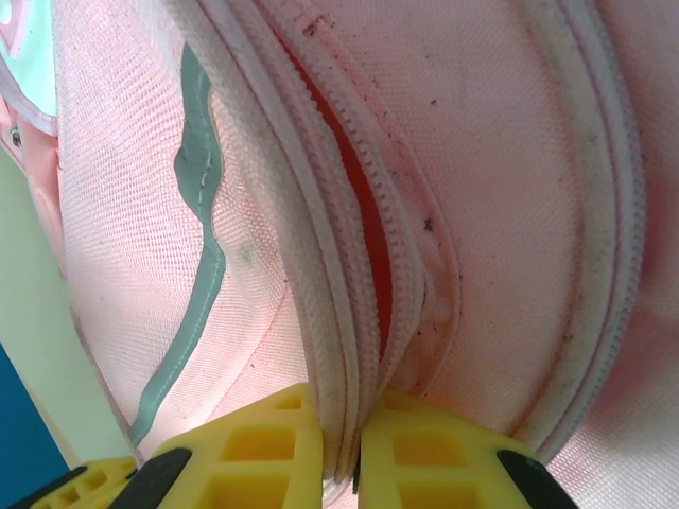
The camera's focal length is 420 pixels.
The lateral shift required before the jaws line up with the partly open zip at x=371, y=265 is 0.5 cm right.
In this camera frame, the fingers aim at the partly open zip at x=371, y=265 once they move up.
